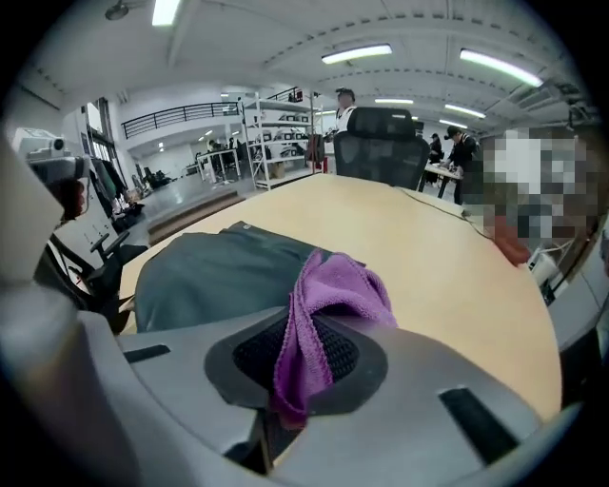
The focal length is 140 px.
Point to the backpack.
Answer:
[220,270]

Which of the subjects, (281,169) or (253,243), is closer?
(253,243)

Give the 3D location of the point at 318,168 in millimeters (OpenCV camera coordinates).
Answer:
(513, -2103, 3970)

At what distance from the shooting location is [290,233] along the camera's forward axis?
0.331 metres

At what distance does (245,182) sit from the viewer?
3374 mm

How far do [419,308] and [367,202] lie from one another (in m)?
0.378

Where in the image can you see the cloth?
(333, 284)

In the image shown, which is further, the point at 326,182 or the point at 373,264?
the point at 326,182

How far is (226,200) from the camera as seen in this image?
2.607 m

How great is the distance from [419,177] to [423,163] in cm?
7.6

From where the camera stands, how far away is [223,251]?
10.21 inches

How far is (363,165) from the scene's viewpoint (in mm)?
716

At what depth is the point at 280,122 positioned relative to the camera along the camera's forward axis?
254.8cm

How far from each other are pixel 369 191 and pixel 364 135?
1.238 feet

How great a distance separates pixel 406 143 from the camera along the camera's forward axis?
539mm

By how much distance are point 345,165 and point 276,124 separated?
2862mm

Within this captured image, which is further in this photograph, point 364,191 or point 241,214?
point 364,191

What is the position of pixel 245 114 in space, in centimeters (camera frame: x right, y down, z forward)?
(-115.7, -261.5, 232.4)

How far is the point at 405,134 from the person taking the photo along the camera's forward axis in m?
0.521
